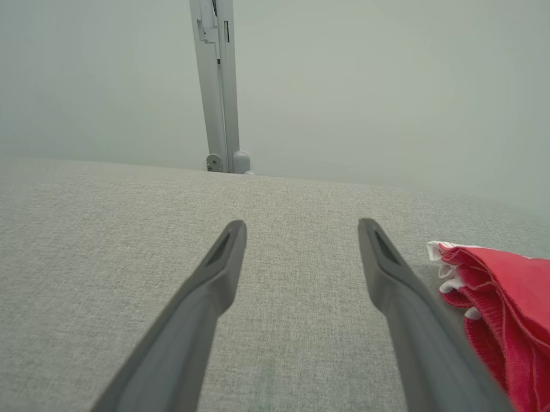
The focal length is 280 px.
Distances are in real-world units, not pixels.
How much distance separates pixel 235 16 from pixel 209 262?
0.56 m

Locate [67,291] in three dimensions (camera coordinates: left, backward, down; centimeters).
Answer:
(14.3, -20.0, 5.9)

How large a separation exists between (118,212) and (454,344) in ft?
0.94

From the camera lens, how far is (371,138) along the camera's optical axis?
0.61 meters

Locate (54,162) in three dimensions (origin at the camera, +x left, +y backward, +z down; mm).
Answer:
(289, -380, -57)

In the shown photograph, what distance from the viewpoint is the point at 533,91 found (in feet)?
1.66

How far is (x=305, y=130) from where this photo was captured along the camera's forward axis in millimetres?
622

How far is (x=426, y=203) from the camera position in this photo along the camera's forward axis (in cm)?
32.1

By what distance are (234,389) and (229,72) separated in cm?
56.5

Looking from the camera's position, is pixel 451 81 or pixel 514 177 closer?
pixel 451 81

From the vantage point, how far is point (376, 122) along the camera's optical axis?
590mm

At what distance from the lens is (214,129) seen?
2.106ft

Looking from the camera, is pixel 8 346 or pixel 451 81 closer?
pixel 8 346

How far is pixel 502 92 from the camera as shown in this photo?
516mm

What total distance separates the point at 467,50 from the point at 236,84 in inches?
17.49

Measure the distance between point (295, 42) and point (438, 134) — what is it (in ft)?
1.16

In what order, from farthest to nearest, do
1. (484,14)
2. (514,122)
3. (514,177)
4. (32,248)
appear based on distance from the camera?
1. (514,177)
2. (514,122)
3. (484,14)
4. (32,248)

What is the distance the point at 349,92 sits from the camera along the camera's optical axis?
563 mm

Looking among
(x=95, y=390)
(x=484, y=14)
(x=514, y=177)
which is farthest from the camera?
(x=514, y=177)

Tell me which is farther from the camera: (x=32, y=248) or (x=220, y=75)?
(x=220, y=75)

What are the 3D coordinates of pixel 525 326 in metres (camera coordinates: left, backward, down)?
(-0.112, -0.117, 0.054)

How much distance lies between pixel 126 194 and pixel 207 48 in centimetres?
38.4

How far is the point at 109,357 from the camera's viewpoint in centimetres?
16.6
